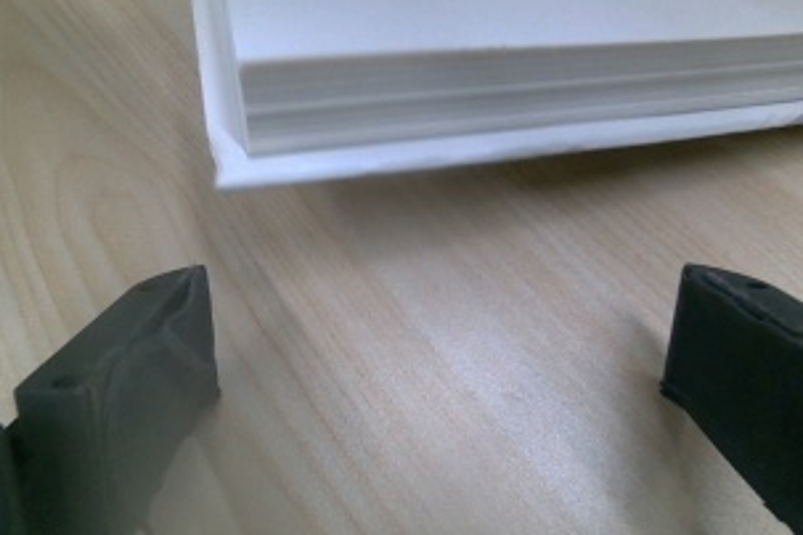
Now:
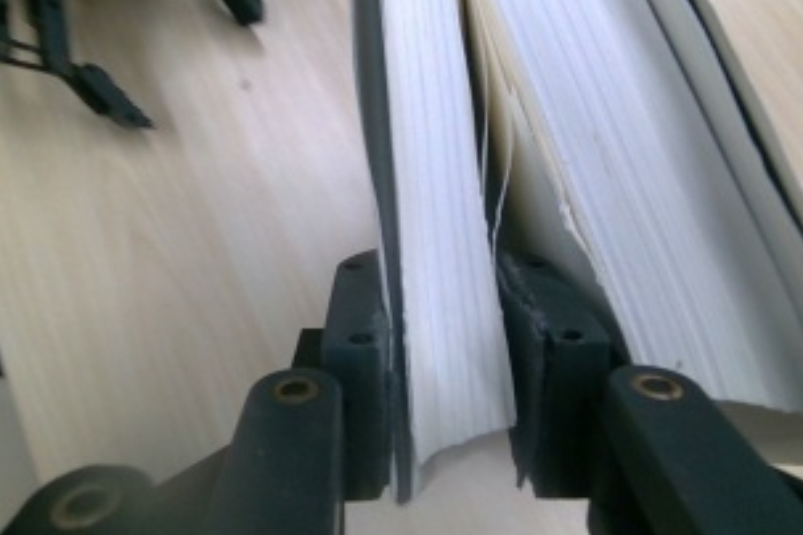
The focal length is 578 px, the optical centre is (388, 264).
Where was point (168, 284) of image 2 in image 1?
[74, 126]
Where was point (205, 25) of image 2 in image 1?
out of view
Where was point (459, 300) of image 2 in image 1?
moved
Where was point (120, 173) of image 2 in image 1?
out of view
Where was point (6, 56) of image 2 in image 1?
out of view
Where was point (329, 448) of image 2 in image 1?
on the gripper
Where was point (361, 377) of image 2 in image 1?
on the gripper
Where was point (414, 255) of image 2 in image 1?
moved
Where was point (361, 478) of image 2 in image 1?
on the gripper
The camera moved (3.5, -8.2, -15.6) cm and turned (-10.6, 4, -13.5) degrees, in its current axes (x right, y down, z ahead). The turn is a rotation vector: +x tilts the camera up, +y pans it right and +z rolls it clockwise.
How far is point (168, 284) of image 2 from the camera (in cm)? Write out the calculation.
Match in image 1: (74, 126)
Lens distortion: small
Without the rotation = (74, 126) rotated by (10.6, -4, 13.5) degrees = (52, -87)
Shift in y = -87 - 284 = -371 px
Pixels from centre = -87 - 264 = -351 px
Depth = (focal length × move down - pixels from centre × move ahead) / shift = (578 × (-8.2) - (-351) × (-15.6)) / (-371) = (-4739.6 - 5475.6) / (-371) = -10215.2 / (-371) = 27.5 cm
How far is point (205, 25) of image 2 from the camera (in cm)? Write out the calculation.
Match in image 1: out of view, so can't triangulate
Depth ≈ 31.8 cm
